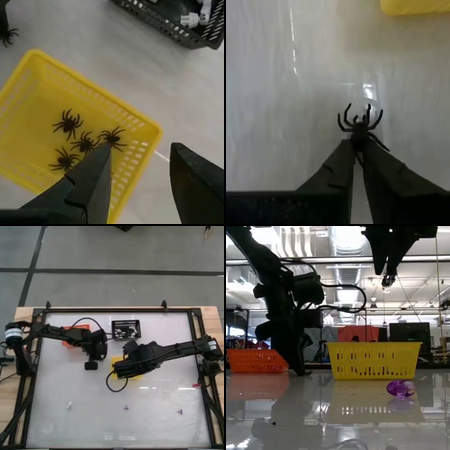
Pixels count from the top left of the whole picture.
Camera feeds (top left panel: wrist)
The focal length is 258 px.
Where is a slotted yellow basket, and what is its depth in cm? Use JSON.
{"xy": [13, 144], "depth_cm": 27.7}
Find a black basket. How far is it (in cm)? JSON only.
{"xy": [217, 17], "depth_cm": 32.1}
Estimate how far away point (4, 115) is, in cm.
25.5
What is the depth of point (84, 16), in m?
0.32
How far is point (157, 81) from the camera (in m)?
0.32
